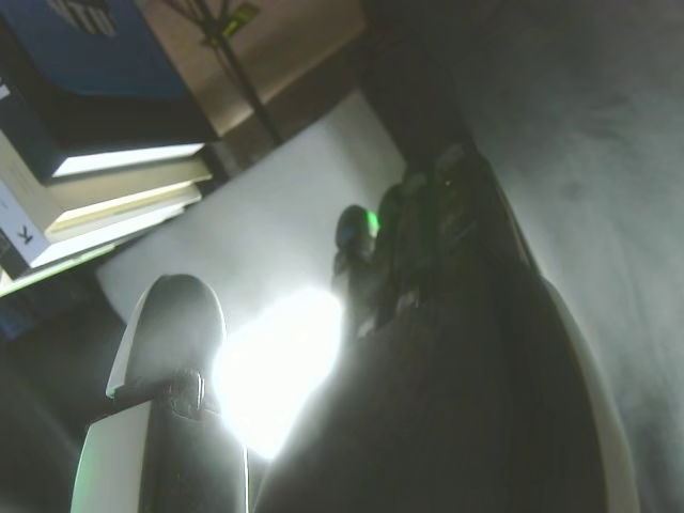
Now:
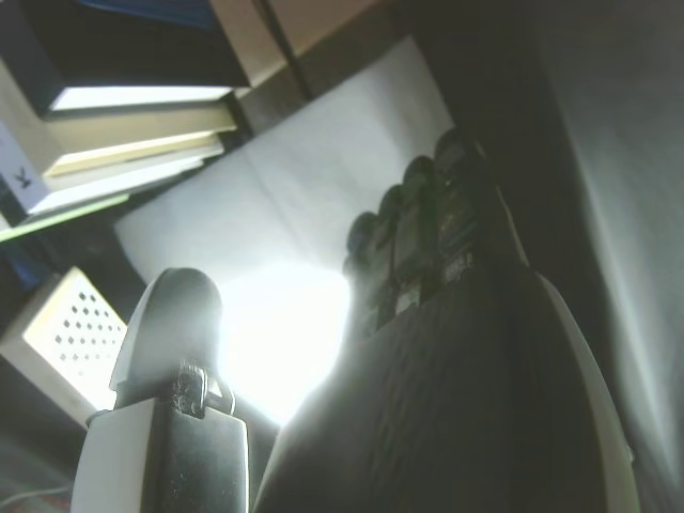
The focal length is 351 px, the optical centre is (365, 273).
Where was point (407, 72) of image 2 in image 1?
[361, 118]
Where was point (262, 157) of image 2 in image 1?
[237, 199]
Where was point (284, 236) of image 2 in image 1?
[262, 269]
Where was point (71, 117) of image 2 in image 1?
[68, 180]
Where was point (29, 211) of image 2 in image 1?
[30, 262]
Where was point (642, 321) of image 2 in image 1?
[583, 317]
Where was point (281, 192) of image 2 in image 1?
[257, 229]
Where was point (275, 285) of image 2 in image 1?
[256, 316]
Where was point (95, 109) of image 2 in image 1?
[88, 172]
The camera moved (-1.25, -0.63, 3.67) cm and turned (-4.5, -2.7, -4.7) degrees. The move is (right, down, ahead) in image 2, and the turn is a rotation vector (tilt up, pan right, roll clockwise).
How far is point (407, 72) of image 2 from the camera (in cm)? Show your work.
Same point in image 1: (361, 118)
Lens distortion: small
Without the rotation = (361, 118) rotated by (4.5, 2.7, 4.7) degrees = (392, 84)
Parallax in x = 392 - 407 = -15 px
Pixels from centre = 392 - 365 = 27 px
Depth = (focal length · move right - pixels from centre · move ahead) / parallax = (351 · (-1.25) - 27 · 3.67) / (-15) = (-438.75 - 99.09) / (-15) = -537.84 / (-15) = 35.9 cm
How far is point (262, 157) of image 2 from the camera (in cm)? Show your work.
Same point in image 1: (237, 199)
Lens distortion: small
Without the rotation = (237, 199) rotated by (4.5, 2.7, 4.7) degrees = (261, 161)
Parallax in y = 161 - 157 = 4 px, too small to triangulate
Estimated depth ≈ 41.8 cm
